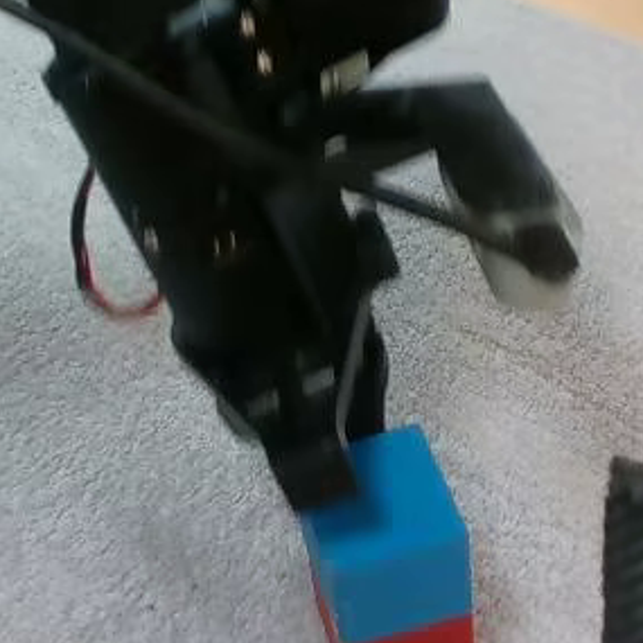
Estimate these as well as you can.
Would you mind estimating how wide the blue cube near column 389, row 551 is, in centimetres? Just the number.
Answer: 4.2
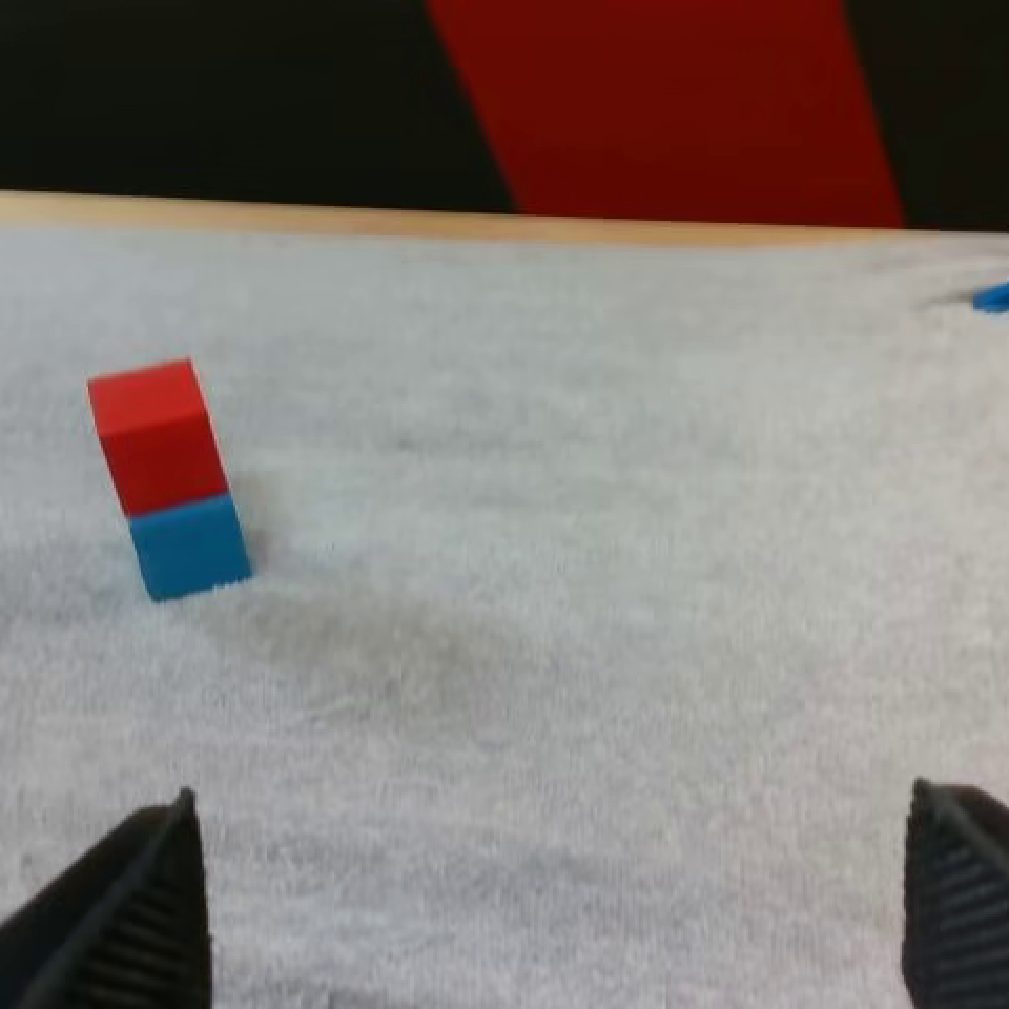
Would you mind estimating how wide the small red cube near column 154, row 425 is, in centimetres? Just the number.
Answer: 3.8
